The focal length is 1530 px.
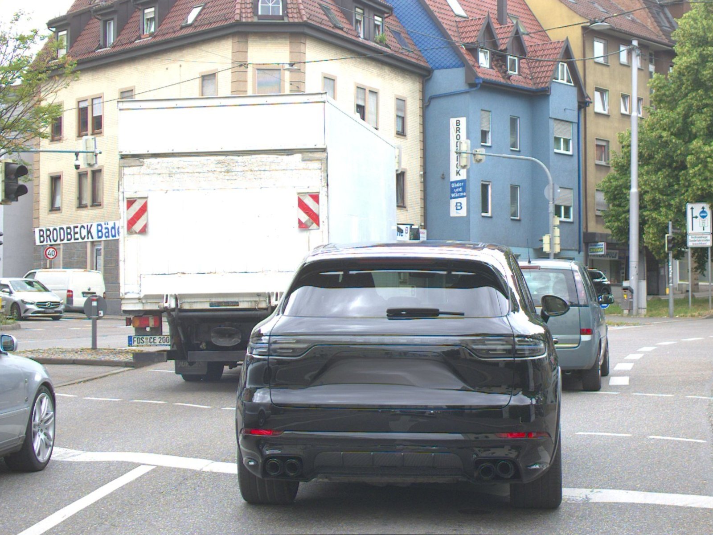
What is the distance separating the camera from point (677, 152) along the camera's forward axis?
2250 inches

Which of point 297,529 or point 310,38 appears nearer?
point 297,529

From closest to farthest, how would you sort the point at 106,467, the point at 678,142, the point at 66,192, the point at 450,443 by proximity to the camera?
the point at 450,443
the point at 106,467
the point at 678,142
the point at 66,192

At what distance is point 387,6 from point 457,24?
5.95m

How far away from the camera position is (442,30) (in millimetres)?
70709

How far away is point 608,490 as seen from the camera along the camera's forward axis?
10.3m

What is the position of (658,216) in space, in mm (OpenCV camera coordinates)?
(11399, -1933, 57552)

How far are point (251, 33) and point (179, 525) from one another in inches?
2070

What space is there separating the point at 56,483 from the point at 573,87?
215ft

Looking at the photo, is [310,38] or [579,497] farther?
[310,38]

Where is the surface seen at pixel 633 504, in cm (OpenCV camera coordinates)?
(176, 150, 970)

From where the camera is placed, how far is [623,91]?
79.7 metres

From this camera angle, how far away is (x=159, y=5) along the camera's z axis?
214 feet

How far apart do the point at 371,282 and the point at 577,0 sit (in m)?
72.5

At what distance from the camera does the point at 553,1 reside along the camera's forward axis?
79.2 m

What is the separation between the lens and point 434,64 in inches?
2733

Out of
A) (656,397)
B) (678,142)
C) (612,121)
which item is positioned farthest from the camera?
(612,121)

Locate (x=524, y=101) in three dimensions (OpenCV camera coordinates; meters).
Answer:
(7.95, -7.82, 72.32)

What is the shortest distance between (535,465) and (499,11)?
224 ft

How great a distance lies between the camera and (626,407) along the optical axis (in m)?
16.5

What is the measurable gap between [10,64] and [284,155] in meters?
27.8

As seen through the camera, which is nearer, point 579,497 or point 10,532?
point 10,532

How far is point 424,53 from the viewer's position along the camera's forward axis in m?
69.2
